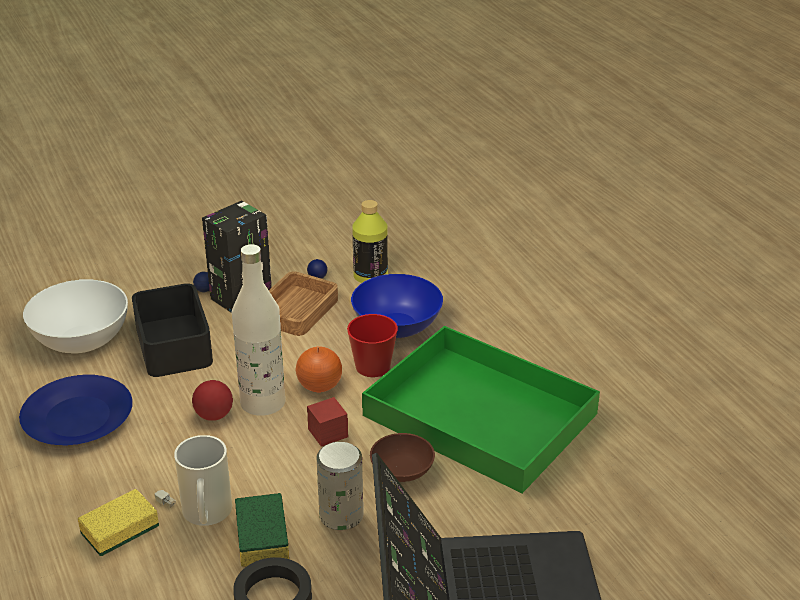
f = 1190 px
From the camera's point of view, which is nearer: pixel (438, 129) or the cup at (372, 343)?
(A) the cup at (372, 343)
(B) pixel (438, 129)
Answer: (A) the cup at (372, 343)
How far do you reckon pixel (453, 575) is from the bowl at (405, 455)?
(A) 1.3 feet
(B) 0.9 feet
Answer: (B) 0.9 feet
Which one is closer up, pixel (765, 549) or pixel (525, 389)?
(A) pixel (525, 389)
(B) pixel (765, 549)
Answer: (B) pixel (765, 549)
